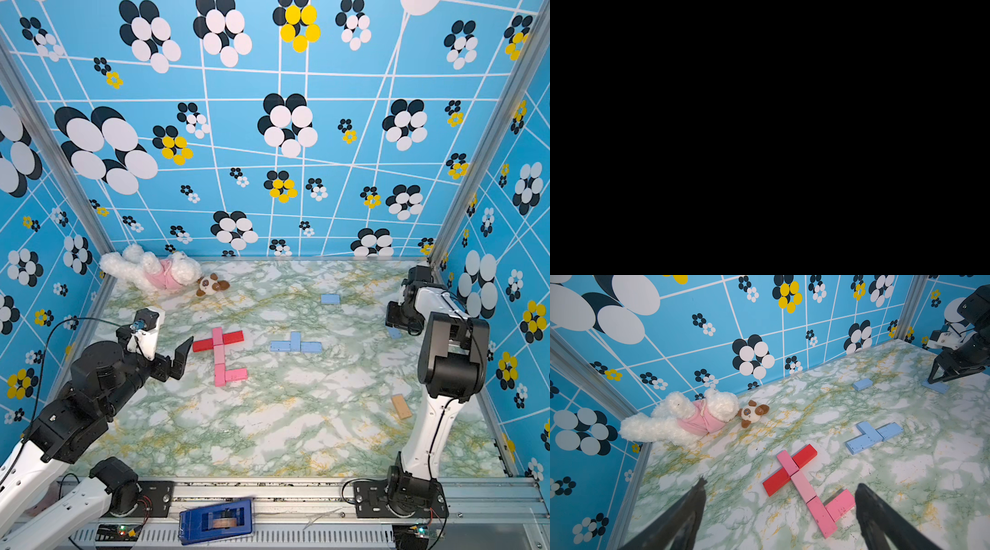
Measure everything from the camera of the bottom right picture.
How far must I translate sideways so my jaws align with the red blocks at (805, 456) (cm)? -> Best guess: 7.2 centimeters to the right.
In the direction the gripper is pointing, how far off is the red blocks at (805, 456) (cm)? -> The red blocks at (805, 456) is 23.4 centimeters ahead.
